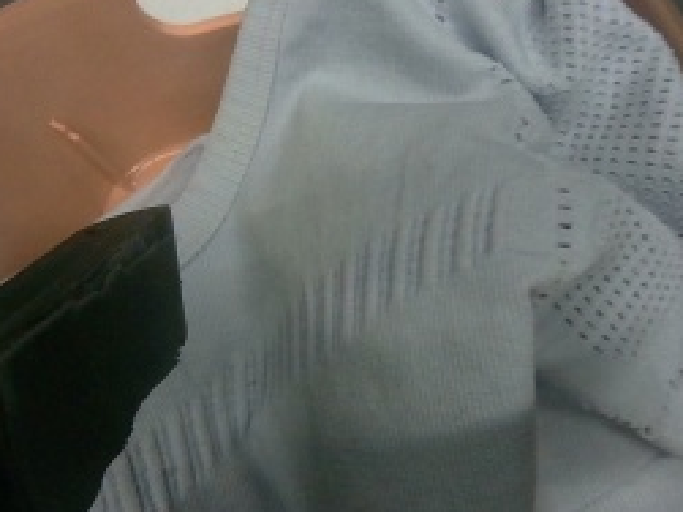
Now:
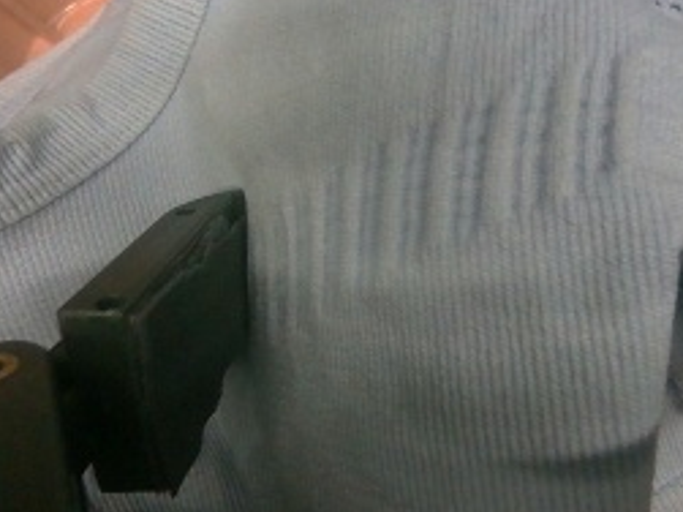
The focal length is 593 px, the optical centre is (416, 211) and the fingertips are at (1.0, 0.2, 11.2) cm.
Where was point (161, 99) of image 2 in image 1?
[218, 221]
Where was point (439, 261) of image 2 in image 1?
[398, 310]
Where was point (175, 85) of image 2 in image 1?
[228, 212]
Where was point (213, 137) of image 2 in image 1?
[257, 246]
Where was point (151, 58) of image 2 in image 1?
[211, 193]
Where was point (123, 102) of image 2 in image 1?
[193, 224]
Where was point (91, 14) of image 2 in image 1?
[162, 168]
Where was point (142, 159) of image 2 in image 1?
[206, 263]
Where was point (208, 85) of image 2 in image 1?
[252, 211]
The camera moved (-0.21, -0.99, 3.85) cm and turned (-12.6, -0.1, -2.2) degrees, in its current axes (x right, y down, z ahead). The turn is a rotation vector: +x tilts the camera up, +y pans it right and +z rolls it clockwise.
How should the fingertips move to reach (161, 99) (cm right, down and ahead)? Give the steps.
In image 1: (218, 221)
Lens distortion: small
With the camera's turn undone = (218, 221) rotated by (12.6, 0.1, 2.2) degrees = (217, 81)
Shift in x = 217 - 161 = 56 px
Pixels from centre = 217 - 416 = -199 px
Depth = (focal length * move right - pixels from centre * move ahead) / shift = (593 * (-0.21) - (-199) * 3.85) / 56 = (-124.53 - (-766.15)) / 56 = 641.62 / 56 = 11.5 cm
Right of the camera = (x - centre x) * depth / focal length = (161 - 416) * 11.5 / 593 = -4.9 cm
Down from the camera = (y - centre y) * depth / focal length = (99 - 211) * 11.5 / 593 = -2.2 cm
From the fingertips = (right, down, depth) - fingertips = (-4.9, -2.2, 11.5) - (1.0, 0.2, 11.2) = (-5.9, -2.4, 0.3) cm
If I closed now, would that point be between the fingertips? no
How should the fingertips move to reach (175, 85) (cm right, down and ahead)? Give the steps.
In image 1: (228, 212)
Lens distortion: small
With the camera's turn undone = (228, 212) rotated by (12.6, 0.1, 2.2) degrees = (227, 72)
Shift in x = 227 - 175 = 52 px
Pixels from centre = 227 - 416 = -189 px
Depth = (focal length * move right - pixels from centre * move ahead) / shift = (593 * (-0.21) - (-189) * 3.85) / 52 = (-124.53 - (-727.65)) / 52 = 603.12 / 52 = 11.6 cm
Right of the camera = (x - centre x) * depth / focal length = (175 - 416) * 11.6 / 593 = -4.7 cm
Down from the camera = (y - centre y) * depth / focal length = (85 - 211) * 11.6 / 593 = -2.5 cm
From the fingertips = (right, down, depth) - fingertips = (-4.7, -2.5, 11.6) - (1.0, 0.2, 11.2) = (-5.7, -2.7, 0.4) cm
If I closed now, would that point be between the fingertips? no
